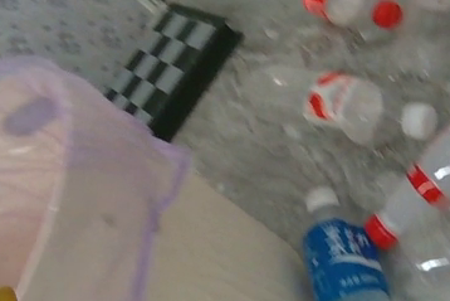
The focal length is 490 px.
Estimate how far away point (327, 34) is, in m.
0.633
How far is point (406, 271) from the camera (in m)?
0.425
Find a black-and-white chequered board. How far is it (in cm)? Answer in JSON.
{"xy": [184, 52], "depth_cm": 73.9}
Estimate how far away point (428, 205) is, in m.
0.409
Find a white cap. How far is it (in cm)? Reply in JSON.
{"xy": [417, 120], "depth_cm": 44.0}
